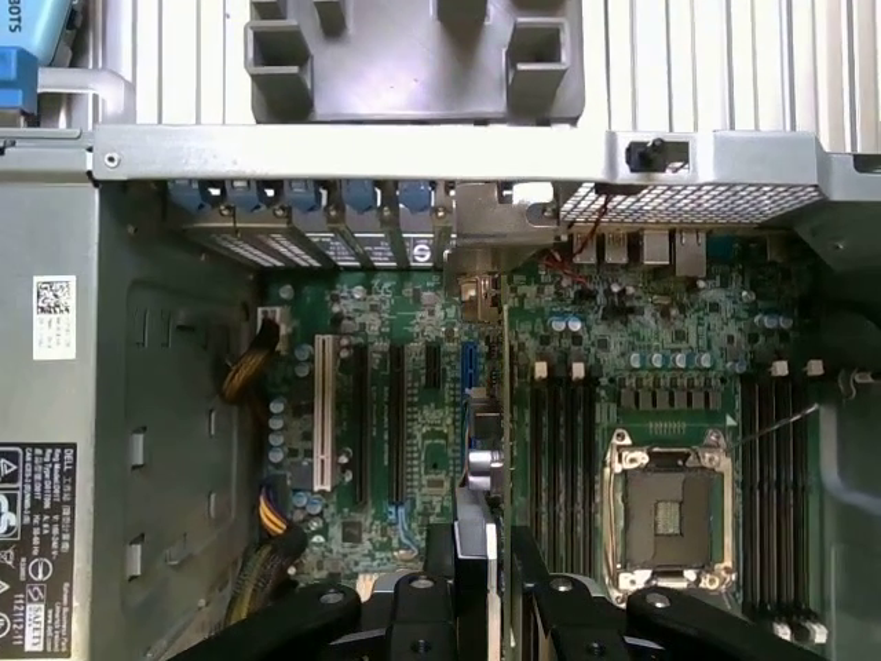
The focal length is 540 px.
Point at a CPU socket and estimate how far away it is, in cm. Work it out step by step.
Location: (668, 496)
Edge pixels: (602, 516), (733, 514)
Size in the image = sqrt((733 - 602)^2 + (516 - 514)^2) = 131 px
Physical size ≈ 7.6 cm
Depth = focal length * physical size / size in the image = 540 * 7.6 / 131 = 31.3 cm
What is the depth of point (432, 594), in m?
0.095
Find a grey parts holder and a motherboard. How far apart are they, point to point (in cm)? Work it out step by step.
Grey parts holder: at (325, 61), depth ≈ 33.4 cm
Motherboard: at (650, 371), depth ≈ 31.3 cm
Offset across the image ≈ 27.1 cm
Depth offset = 33.4 - 31.3 = 2.1 cm
Total distance = sqrt(offset across the image^2 + depth offset^2) = sqrt(27.1^2 + 2.1^2) = 27.2 cm
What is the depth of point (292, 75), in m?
0.298
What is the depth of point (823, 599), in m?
0.308
